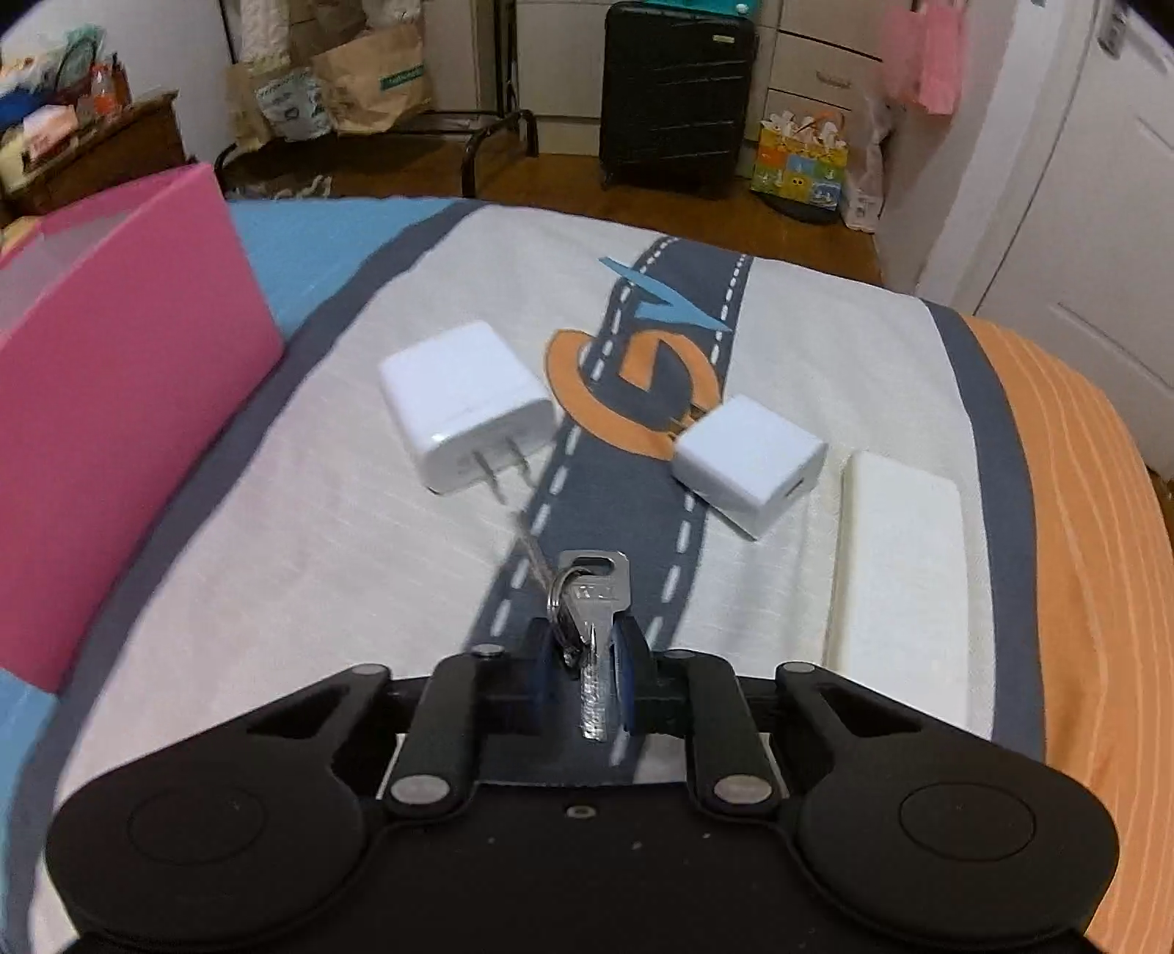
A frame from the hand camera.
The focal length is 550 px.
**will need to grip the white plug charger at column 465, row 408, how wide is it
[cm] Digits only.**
5.0

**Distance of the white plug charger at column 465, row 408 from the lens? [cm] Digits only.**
17.8

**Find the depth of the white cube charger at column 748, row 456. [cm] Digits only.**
17.5

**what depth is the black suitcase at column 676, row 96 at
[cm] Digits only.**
102.8

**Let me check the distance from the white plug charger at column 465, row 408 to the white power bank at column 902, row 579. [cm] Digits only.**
15.6

